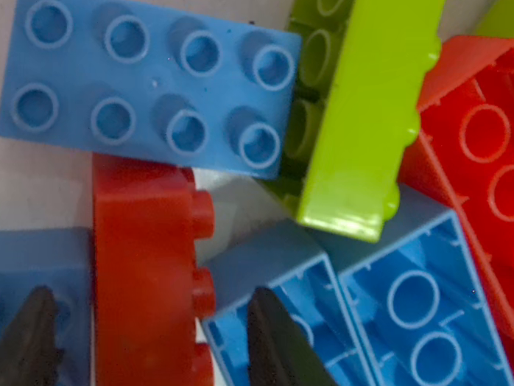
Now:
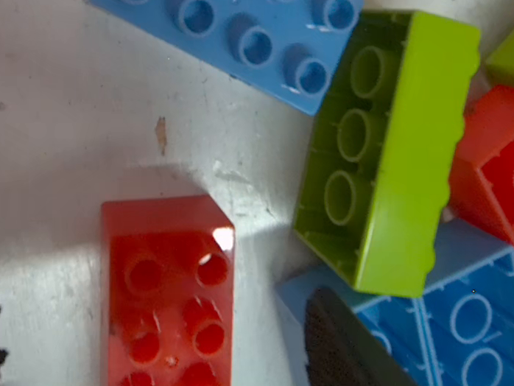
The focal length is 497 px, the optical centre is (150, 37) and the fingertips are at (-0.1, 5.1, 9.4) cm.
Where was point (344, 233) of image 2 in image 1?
[295, 167]
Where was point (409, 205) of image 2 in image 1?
[371, 132]
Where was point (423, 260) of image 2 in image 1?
[385, 197]
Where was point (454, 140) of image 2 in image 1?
[425, 68]
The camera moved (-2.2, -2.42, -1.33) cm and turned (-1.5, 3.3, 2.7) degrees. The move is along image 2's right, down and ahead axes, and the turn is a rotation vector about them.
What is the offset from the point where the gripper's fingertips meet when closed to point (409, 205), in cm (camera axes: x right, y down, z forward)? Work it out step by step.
In image 1: (371, 132)
Lens distortion: small
Corrected for the turn = (371, 132) rotated by (1.5, -3.3, -2.7) degrees = (340, 107)
Disparity in y = 107 − 205 = -98 px
Pixels from centre = 107 − 37 = 70 px
Depth = (focal length × move down − pixels from centre × move ahead) ÷ disparity = (497 × (-2.42) − 70 × (-1.33)) ÷ (-98) = (-1202.74 − (-93.1)) ÷ (-98) = -1109.64 ÷ (-98) = 11.3 cm
Right of the camera ≈ 5.9 cm
Down from the camera ≈ 3.6 cm
Offset = (right, down, depth) − fingertips = (5.9, 3.6, 11.3) − (-0.1, 5.1, 9.4) = (6.0, -1.5, 1.9) cm
If I closed now, would that point be between the fingertips? no
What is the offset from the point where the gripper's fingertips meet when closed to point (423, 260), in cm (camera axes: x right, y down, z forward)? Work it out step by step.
In image 1: (385, 197)
Lens distortion: small
Corrected for the turn = (385, 197) rotated by (1.5, -3.3, -2.7) degrees = (356, 169)
Disparity in y = 169 − 260 = -91 px
Pixels from centre = 169 − 37 = 132 px
Depth = (focal length × move down − pixels from centre × move ahead) ÷ disparity = (497 × (-2.42) − 132 × (-1.33)) ÷ (-91) = (-1202.74 − (-175.56)) ÷ (-91) = -1027.18 ÷ (-91) = 11.3 cm
Right of the camera ≈ 6.3 cm
Down from the camera ≈ 4.7 cm
Offset = (right, down, depth) − fingertips = (6.3, 4.7, 11.3) − (-0.1, 5.1, 9.4) = (6.4, -0.4, 1.9) cm
If I closed now, would that point be between the fingertips? no
